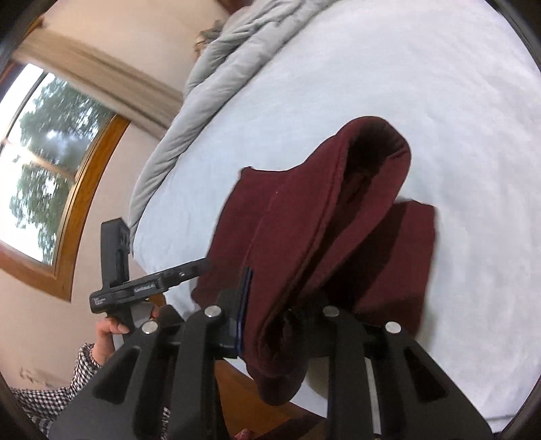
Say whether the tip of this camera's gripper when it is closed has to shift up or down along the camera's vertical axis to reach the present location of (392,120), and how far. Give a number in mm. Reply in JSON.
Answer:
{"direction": "up", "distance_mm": 189}

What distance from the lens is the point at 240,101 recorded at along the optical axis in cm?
64.3

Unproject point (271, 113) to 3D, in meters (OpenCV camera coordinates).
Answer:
(0.002, -0.267, 0.477)

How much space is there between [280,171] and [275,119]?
0.586 feet

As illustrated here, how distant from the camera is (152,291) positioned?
0.634 feet

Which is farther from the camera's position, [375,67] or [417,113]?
[375,67]

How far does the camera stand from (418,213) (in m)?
0.185

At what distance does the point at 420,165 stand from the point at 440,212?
67 millimetres

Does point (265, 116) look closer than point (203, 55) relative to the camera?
Yes

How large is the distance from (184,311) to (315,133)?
0.457 meters

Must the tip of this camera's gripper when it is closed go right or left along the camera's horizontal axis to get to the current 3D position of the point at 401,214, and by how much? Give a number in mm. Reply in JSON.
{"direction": "right", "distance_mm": 139}

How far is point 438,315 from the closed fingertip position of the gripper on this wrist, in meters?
0.179

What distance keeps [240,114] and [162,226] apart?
0.445 metres

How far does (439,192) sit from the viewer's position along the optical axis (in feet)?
0.597

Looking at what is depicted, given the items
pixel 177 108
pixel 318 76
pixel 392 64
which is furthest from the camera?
pixel 177 108

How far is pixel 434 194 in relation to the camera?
18.6cm

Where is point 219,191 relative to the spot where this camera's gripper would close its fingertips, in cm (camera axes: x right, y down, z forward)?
(-12.2, -10.7, 35.6)

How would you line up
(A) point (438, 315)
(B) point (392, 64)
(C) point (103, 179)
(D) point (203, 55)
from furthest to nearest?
(C) point (103, 179) > (D) point (203, 55) > (B) point (392, 64) > (A) point (438, 315)

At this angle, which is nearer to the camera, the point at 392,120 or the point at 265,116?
the point at 392,120

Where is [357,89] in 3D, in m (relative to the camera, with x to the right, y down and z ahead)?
(0.168, -0.254, 0.322)

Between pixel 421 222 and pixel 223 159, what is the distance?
488 mm

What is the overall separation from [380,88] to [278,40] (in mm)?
628

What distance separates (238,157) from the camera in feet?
1.599

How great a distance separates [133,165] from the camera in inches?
46.39

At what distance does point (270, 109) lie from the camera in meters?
0.492

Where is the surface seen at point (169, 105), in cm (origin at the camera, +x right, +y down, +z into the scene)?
(-71.0, -80.7, 118.6)

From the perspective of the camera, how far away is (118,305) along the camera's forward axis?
179mm
